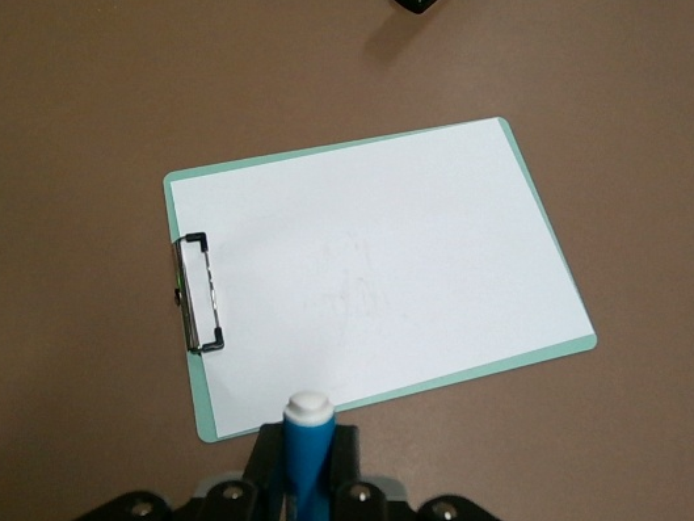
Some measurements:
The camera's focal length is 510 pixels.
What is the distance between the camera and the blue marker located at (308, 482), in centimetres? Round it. 15
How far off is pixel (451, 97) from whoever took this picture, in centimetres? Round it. 48
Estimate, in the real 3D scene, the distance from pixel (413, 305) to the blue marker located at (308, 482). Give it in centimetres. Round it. 26
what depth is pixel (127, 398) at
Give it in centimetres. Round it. 36
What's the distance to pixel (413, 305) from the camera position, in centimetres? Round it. 40
